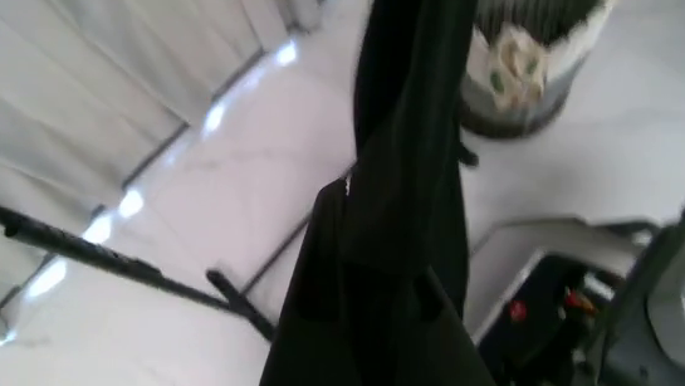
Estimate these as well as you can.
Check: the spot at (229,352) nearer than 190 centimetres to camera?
yes
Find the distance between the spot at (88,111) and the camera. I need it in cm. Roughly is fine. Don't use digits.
one hundred twenty-one centimetres
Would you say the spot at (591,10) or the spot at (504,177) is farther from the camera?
the spot at (504,177)
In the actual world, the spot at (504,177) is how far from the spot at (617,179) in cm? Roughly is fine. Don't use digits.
twenty-six centimetres
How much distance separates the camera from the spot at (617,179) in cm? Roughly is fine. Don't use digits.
one hundred seven centimetres
